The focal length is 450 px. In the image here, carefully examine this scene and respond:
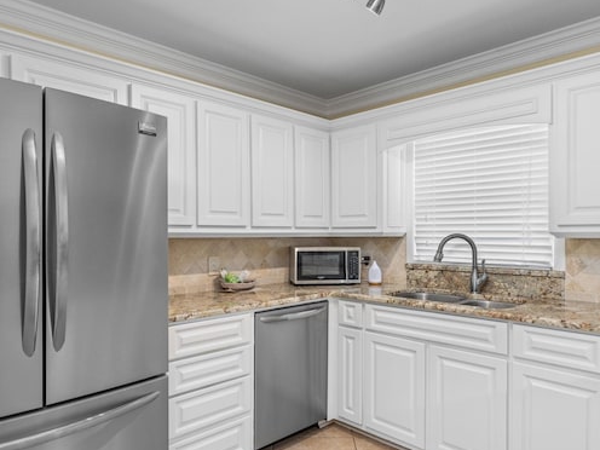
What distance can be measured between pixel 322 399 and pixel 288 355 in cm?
47

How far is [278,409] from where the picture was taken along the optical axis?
2726mm

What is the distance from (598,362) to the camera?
1.97 meters

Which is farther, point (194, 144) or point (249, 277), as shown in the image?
point (249, 277)

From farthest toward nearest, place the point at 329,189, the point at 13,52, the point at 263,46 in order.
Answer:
the point at 329,189 > the point at 263,46 > the point at 13,52

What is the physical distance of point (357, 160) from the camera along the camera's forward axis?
11.1ft

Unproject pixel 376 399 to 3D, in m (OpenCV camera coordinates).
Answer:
(0.48, 1.10, 2.82)

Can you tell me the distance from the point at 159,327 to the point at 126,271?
0.30 meters

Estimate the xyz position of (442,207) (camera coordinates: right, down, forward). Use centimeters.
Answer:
(104, -13, 331)

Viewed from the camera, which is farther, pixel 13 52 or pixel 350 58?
pixel 350 58

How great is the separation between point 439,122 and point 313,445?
2210 mm

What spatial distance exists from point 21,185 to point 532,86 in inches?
99.3

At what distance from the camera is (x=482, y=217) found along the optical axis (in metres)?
3.10

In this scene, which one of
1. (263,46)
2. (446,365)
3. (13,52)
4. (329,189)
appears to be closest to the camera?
(13,52)

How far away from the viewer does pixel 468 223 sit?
125 inches

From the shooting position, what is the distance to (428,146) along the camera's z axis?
3.37 metres

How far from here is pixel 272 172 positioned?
3125mm

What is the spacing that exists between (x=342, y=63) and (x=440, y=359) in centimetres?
207

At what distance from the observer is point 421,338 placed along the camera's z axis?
8.48 feet

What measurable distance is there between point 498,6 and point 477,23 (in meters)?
0.19

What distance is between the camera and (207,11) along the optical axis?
2.47 m

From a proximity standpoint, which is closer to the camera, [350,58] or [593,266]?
[593,266]

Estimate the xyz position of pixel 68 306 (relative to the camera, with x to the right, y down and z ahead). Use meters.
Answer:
(-0.82, 0.29, 1.59)
